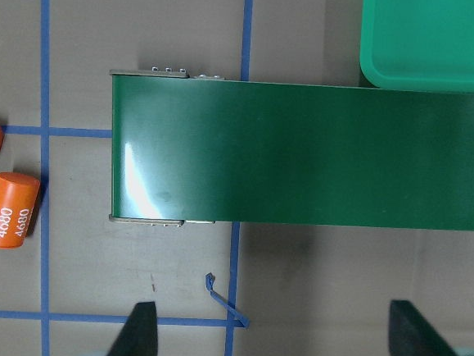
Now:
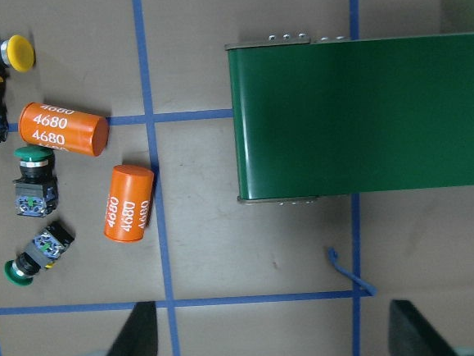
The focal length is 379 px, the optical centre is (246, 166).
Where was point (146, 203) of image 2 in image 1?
[26, 211]
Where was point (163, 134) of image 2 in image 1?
[56, 148]
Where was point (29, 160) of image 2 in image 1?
out of view
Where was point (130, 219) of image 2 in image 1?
[6, 225]
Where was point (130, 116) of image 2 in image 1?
[26, 126]
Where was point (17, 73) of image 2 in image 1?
out of view
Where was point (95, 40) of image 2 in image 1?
[1, 51]
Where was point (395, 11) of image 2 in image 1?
[283, 62]
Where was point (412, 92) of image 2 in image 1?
[276, 135]
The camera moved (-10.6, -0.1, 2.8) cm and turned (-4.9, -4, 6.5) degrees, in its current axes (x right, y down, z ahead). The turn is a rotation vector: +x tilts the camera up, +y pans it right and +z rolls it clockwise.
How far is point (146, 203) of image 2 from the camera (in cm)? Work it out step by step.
Same point in image 1: (26, 211)
Lens distortion: small
With the camera's turn undone = (26, 211) rotated by (4.9, 4, -6.5) degrees = (66, 199)
Parallax in x = 66 - 146 = -80 px
Pixels from centre = 66 - 246 = -180 px
Depth = (focal length × move right - pixels from centre × move ahead) / parallax = (379 × (-10.6) - (-180) × 2.8) / (-80) = (-4017.4 - (-504)) / (-80) = -3513.4 / (-80) = 43.9 cm
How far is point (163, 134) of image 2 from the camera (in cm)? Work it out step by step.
Same point in image 1: (56, 148)
Lens distortion: small
With the camera's turn undone = (56, 148) rotated by (4.9, 4, -6.5) degrees = (85, 136)
Parallax in x = 85 - 163 = -78 px
Pixels from centre = 85 - 246 = -161 px
Depth = (focal length × move right - pixels from centre × move ahead) / parallax = (379 × (-10.6) - (-161) × 2.8) / (-78) = (-4017.4 - (-450.8)) / (-78) = -3566.6 / (-78) = 45.7 cm
